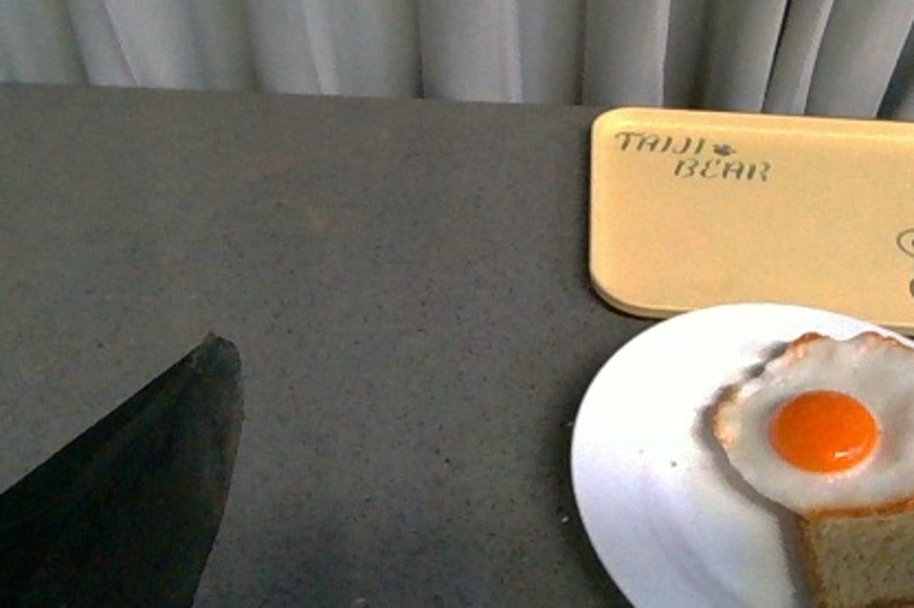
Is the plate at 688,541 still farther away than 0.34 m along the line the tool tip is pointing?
No.

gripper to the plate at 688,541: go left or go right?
right

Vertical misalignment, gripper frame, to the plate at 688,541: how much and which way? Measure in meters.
down by 0.233

